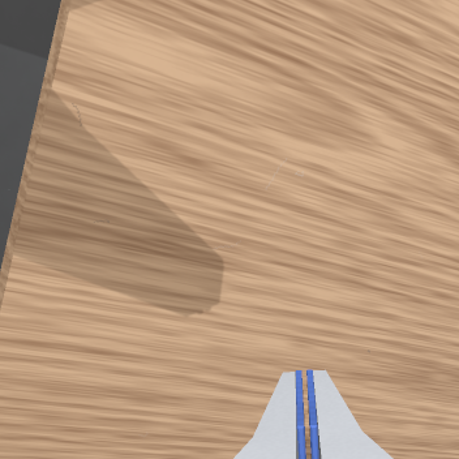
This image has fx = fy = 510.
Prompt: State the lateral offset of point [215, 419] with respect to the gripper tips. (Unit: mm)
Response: 25 mm left to line up with point [215, 419].

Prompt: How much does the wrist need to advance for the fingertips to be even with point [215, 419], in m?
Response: Around 0.021 m forward.

